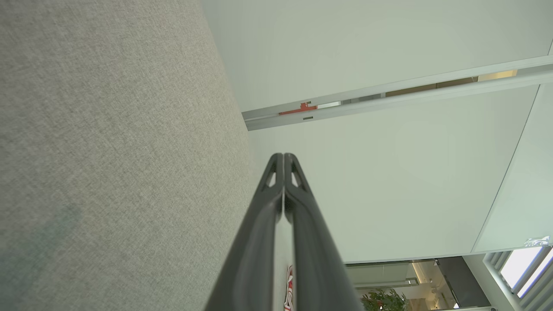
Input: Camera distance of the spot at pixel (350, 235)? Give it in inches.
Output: 43.3
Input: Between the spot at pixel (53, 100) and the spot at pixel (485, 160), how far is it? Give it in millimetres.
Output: 1165
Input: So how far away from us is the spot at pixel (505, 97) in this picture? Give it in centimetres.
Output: 65.8
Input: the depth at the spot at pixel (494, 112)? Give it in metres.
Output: 0.688
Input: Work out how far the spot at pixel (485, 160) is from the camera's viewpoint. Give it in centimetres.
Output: 79.0
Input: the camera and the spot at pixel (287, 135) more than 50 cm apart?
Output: Yes
